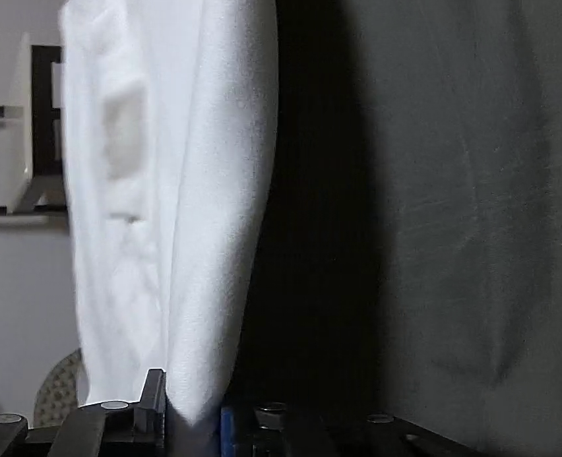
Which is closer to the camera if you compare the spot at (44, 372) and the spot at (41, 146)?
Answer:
The spot at (41, 146), it seems.
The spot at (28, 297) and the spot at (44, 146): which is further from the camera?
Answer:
The spot at (28, 297).
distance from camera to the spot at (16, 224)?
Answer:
About 1.42 metres from the camera.
